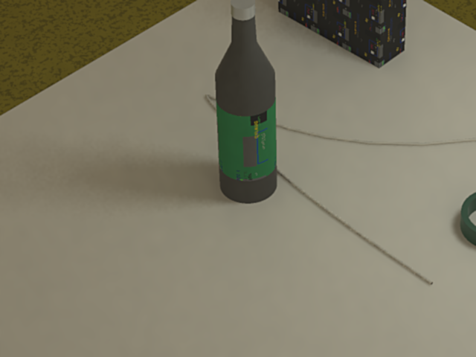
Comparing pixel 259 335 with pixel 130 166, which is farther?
pixel 130 166

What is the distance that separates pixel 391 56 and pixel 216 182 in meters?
0.351

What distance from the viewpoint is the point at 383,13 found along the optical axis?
2.650 metres

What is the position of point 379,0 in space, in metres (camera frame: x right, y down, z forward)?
(0.194, -0.244, 2.633)

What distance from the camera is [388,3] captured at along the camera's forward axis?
264.8 centimetres

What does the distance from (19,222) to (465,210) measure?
0.576 m

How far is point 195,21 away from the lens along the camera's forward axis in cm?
280.4

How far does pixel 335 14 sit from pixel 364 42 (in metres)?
0.059

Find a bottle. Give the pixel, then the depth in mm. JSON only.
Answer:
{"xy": [246, 113], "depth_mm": 2409}

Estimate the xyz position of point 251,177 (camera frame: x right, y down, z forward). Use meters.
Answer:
(0.018, -0.001, 2.483)

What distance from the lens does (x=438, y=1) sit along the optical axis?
14.351 ft

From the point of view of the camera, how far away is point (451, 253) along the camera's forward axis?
2436mm

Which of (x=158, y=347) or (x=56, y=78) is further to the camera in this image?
(x=56, y=78)

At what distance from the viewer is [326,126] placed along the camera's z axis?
2.624 meters

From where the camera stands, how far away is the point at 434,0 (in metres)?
4.377

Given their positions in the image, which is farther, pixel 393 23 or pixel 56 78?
pixel 56 78

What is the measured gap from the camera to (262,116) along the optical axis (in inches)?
95.31

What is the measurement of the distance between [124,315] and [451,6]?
7.077 ft
